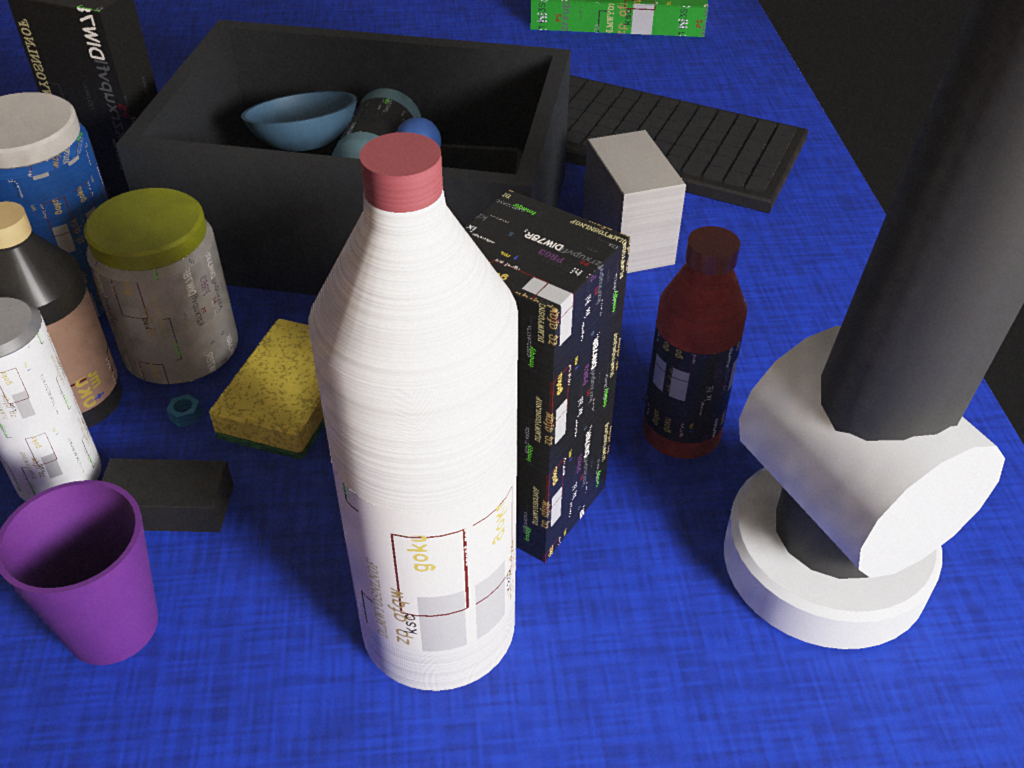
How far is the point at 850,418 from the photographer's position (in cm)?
51.5

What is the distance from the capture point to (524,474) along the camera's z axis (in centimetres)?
58.9

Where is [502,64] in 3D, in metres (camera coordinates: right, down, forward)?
(-0.008, -0.261, 0.855)

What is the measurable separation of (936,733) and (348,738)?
0.31 m

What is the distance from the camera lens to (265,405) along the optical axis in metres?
0.69

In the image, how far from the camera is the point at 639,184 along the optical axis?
2.586ft

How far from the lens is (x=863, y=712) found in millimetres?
564

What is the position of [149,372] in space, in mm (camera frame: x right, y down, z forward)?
(-252, -8, 728)

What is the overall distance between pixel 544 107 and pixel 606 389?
0.28 metres

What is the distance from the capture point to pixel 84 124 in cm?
84.6

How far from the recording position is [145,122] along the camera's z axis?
30.16 inches

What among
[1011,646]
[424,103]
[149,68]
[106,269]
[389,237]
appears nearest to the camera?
[389,237]

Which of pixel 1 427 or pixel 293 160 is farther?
pixel 293 160

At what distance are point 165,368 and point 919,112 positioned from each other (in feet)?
7.20

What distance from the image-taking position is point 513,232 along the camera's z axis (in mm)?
537

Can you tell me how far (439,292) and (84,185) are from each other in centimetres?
43.2

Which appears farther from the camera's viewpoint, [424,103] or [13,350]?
[424,103]
